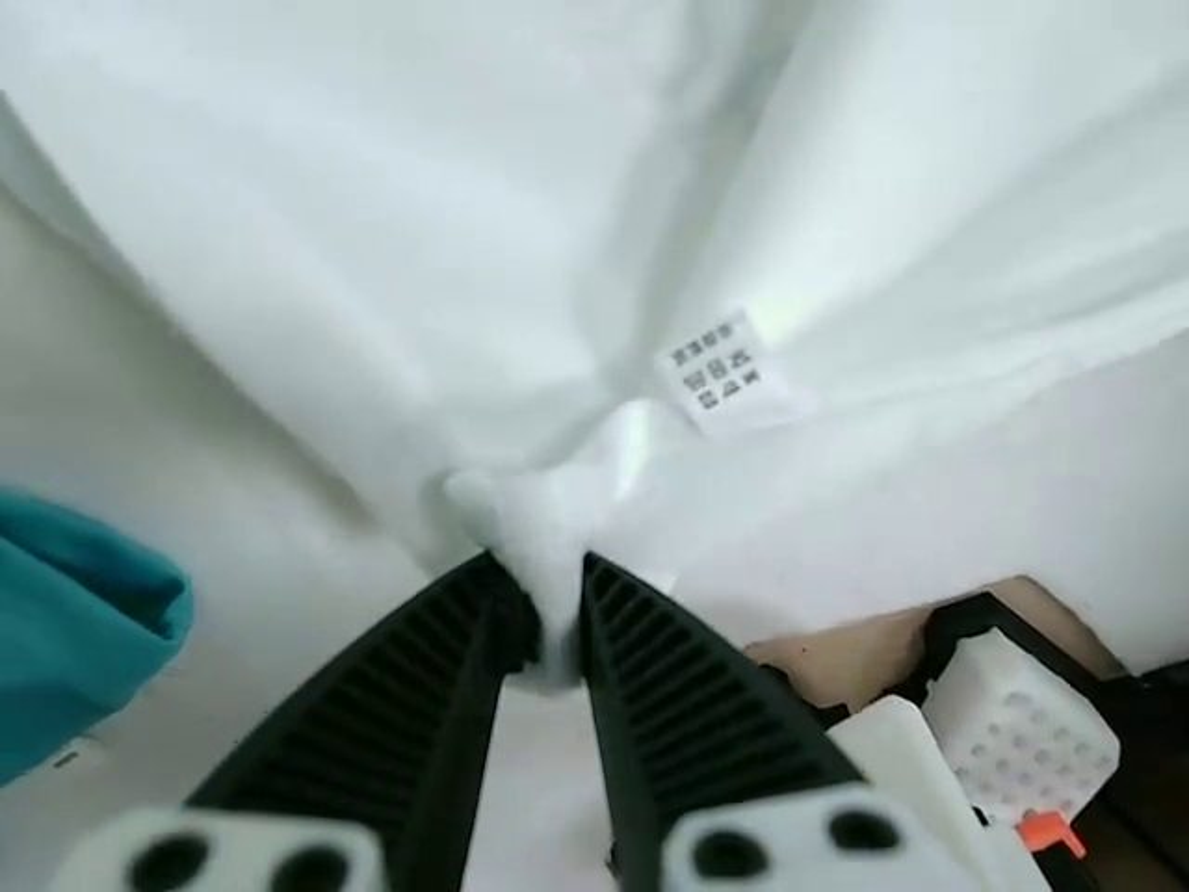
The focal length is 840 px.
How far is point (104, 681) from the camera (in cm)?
15.4
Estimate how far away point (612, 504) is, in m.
0.15
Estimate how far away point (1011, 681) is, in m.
0.19
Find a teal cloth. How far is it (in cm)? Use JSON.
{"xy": [97, 612], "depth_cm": 14.7}
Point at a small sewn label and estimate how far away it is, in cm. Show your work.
Location: (719, 380)
Edges: (699, 337), (746, 428)
Span in the image = √((746 - 699)² + (428 - 337)²) = 102 px
Actual span ≈ 1.9 cm
Depth = focal length × actual span / span in the image = 840 × 1.9 / 102 = 15.6 cm
